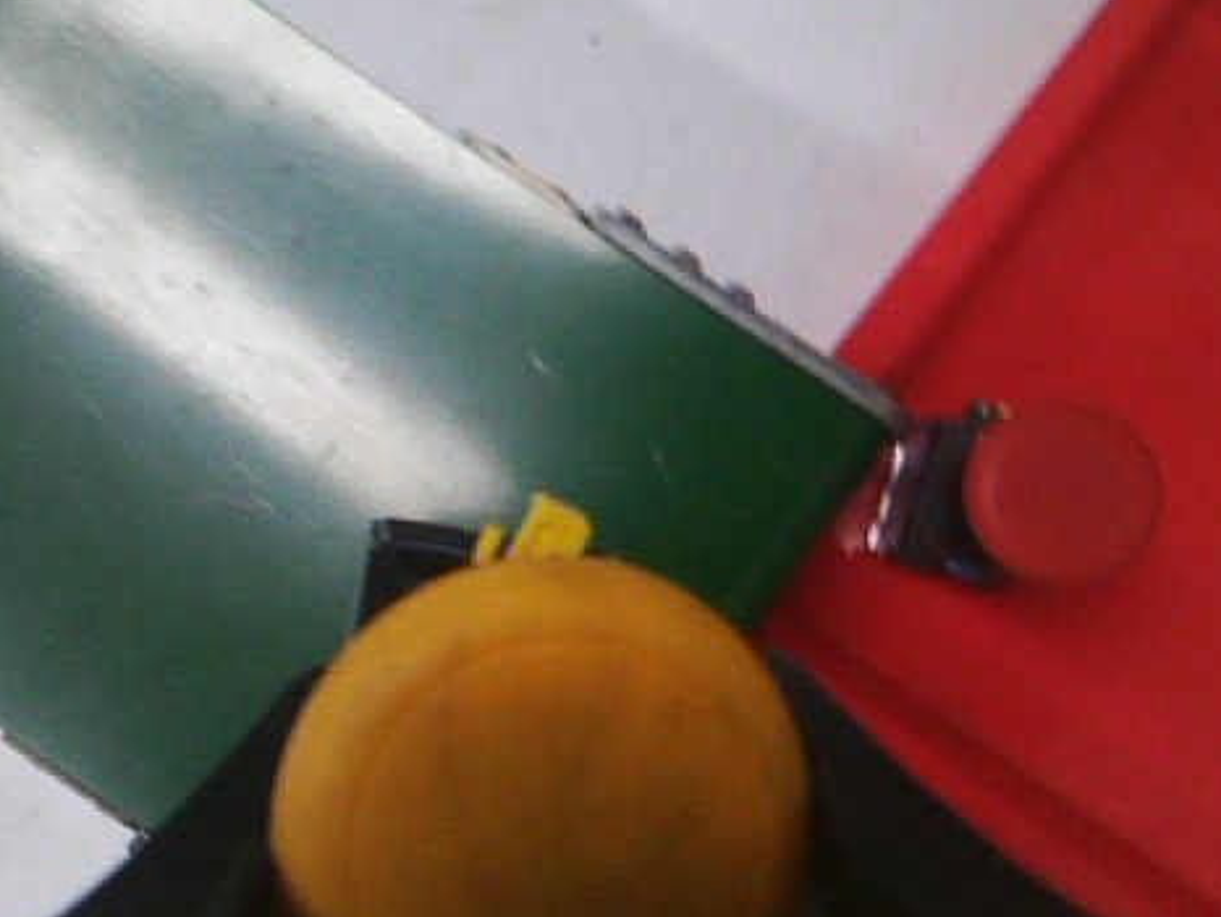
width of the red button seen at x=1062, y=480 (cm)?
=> about 3.6 cm
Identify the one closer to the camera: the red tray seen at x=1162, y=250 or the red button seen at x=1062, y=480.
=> the red button
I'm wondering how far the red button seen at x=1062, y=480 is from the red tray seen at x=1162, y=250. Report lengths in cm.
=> about 11.9 cm
